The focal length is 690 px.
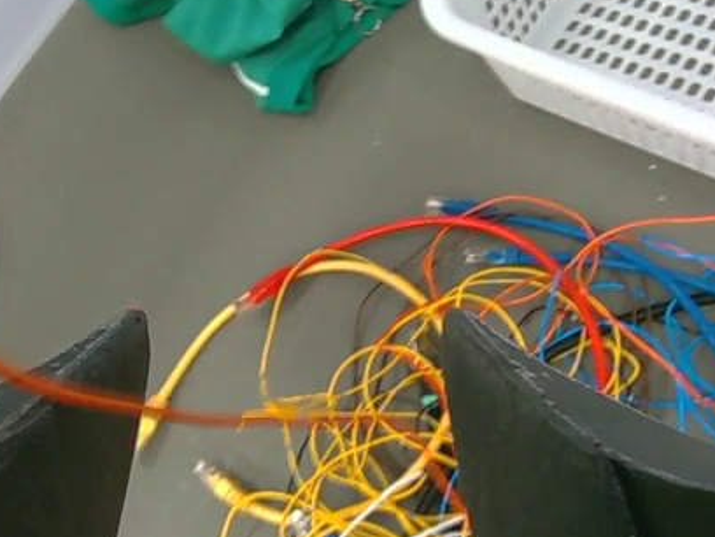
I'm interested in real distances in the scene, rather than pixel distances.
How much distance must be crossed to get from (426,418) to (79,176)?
12.89 inches

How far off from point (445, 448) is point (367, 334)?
0.264 ft

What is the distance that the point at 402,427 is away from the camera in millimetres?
387

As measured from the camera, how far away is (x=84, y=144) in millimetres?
533

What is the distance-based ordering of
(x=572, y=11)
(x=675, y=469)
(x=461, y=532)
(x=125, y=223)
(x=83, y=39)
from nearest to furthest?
1. (x=675, y=469)
2. (x=461, y=532)
3. (x=572, y=11)
4. (x=125, y=223)
5. (x=83, y=39)

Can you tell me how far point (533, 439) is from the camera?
0.309 ft

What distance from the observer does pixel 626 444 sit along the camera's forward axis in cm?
8.2

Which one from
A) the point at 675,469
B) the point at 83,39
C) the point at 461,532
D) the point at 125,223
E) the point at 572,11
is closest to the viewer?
the point at 675,469

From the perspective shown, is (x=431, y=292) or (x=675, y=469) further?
(x=431, y=292)

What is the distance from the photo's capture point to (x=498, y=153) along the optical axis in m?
0.435

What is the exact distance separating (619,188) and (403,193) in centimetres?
12.7

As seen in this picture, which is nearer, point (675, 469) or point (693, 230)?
point (675, 469)

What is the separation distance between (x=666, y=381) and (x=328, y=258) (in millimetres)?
201

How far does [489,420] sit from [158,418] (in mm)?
349

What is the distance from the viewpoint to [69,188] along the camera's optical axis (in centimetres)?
51.9

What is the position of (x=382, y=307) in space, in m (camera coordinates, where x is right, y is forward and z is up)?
(0.015, 0.417, -0.023)

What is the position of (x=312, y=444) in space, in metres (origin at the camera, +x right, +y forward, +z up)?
(-0.026, 0.398, -0.100)

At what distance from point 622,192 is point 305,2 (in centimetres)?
22.7

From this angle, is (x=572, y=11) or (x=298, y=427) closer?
(x=298, y=427)

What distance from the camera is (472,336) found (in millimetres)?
128

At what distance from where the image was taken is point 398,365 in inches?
15.80

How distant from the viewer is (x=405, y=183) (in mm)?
445

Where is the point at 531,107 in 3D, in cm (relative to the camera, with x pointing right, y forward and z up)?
(11.1, 44.0, 10.2)
